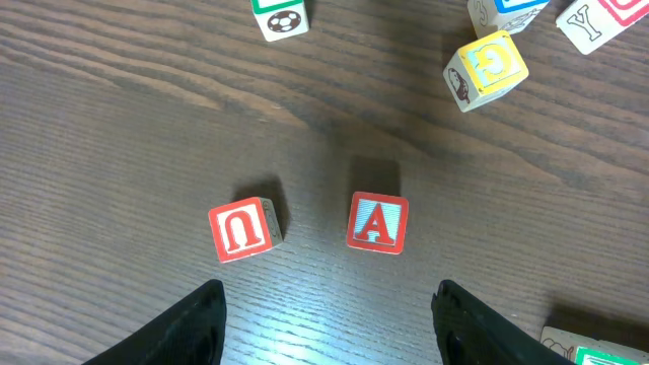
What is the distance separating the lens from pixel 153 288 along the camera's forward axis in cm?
21.0

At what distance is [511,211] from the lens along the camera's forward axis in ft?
0.657

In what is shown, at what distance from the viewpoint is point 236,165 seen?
21.4 centimetres

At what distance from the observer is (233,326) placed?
20.5 cm

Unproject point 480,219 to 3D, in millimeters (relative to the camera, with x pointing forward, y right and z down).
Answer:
(201, 94, 22)

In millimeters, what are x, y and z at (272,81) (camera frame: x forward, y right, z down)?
(218, -36, -67)

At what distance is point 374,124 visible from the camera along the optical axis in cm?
21.1

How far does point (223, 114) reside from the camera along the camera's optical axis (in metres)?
0.218

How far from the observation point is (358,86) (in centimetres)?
21.4

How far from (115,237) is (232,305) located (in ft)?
0.297

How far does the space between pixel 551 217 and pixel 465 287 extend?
0.220 ft

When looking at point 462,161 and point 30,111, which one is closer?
point 462,161

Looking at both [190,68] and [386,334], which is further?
[190,68]

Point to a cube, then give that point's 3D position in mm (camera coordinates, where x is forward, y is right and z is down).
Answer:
(377, 222), at (175, 27, 21)

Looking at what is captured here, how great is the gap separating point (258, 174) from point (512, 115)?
0.166 meters

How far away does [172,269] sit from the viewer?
211mm

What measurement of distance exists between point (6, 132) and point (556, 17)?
378 mm

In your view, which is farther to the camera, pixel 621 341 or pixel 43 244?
pixel 43 244
